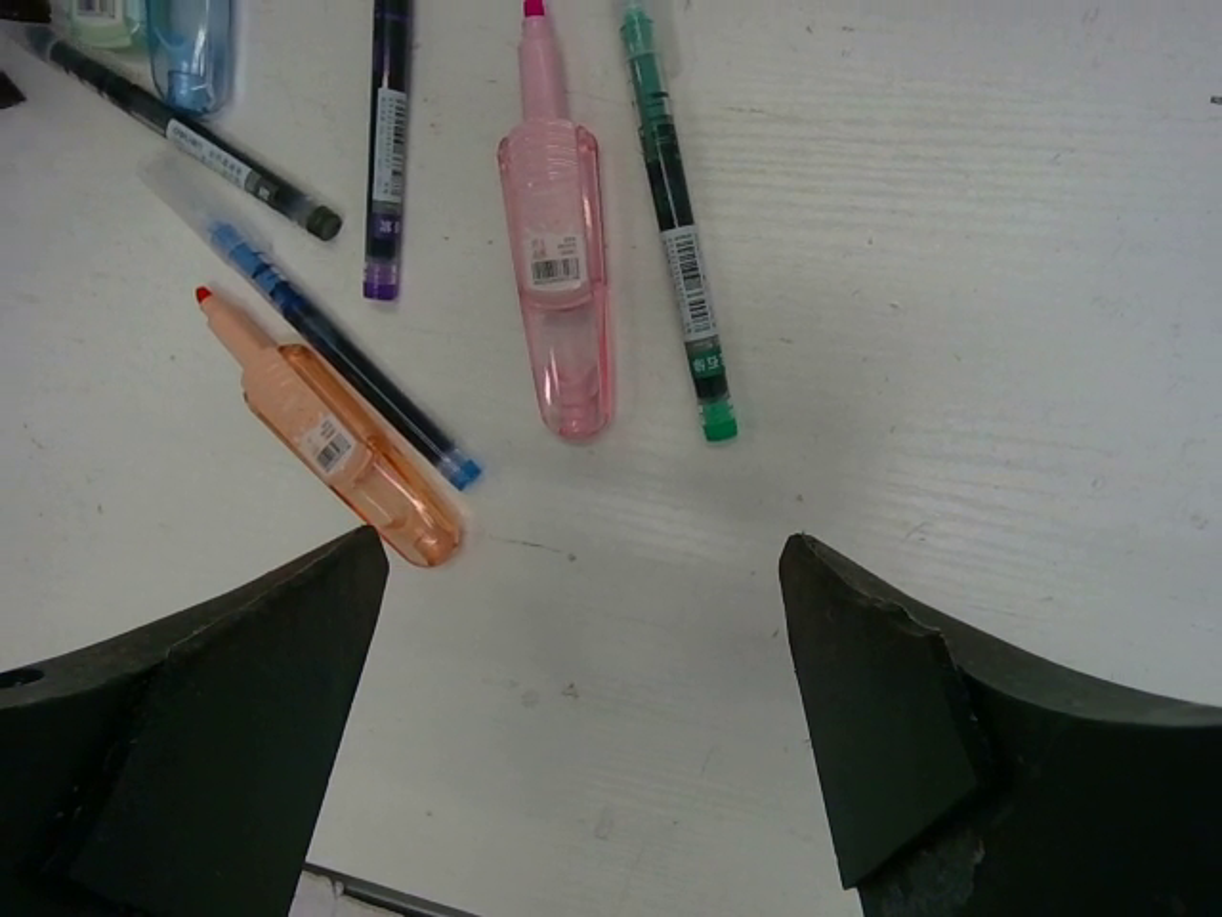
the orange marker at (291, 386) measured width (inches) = 1
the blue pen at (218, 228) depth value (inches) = 9
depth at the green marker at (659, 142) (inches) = 8
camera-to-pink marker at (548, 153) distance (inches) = 8
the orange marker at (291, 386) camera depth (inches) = 9
